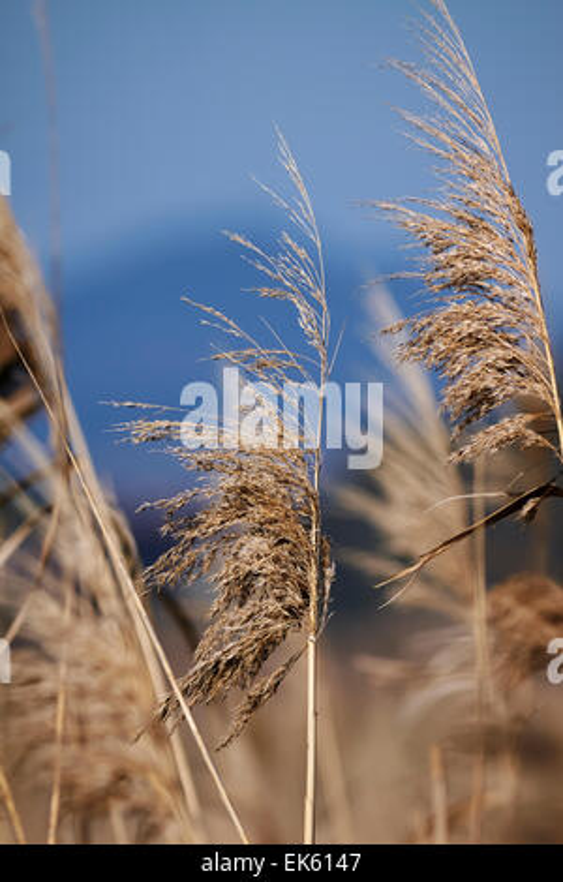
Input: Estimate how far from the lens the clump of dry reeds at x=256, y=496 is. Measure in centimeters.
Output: about 60.6 cm
